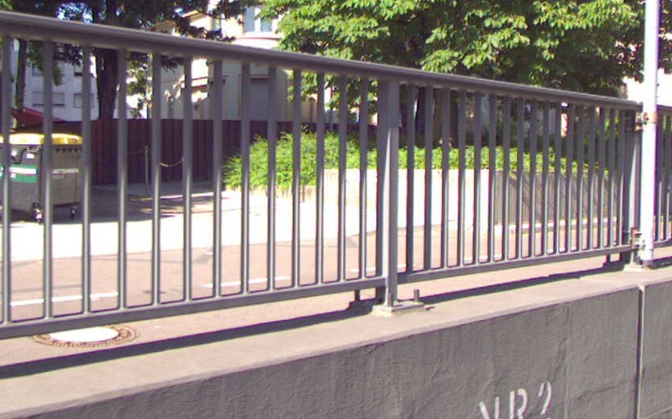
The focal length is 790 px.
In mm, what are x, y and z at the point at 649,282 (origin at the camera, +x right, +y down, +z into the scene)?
(1649, 377, 4507)

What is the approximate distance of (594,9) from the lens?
15.4 metres

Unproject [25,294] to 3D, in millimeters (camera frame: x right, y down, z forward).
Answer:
(-2526, 675, 6207)

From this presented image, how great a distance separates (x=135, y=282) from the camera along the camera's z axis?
23.6 feet

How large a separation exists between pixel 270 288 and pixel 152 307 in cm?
138

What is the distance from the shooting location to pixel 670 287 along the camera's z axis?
4.69 metres

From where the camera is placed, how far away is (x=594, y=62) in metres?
17.6

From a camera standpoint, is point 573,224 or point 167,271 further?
point 167,271

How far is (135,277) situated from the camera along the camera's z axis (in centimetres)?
757

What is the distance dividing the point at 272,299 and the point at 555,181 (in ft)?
10.2

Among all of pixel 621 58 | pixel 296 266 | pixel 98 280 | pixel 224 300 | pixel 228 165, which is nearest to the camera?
pixel 228 165

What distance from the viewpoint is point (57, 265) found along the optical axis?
26.7ft

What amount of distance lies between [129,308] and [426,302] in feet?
8.31

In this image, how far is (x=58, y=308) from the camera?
5926 mm

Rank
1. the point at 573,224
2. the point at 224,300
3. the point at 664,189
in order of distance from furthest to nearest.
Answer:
the point at 224,300 → the point at 664,189 → the point at 573,224

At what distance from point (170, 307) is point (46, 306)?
3.18 feet

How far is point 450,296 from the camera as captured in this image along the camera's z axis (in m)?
7.31

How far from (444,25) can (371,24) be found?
135cm

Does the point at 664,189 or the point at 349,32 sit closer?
the point at 664,189

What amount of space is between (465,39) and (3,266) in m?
9.86

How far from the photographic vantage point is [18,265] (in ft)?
25.9

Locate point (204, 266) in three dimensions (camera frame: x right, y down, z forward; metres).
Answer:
(-1.44, 0.59, 8.57)
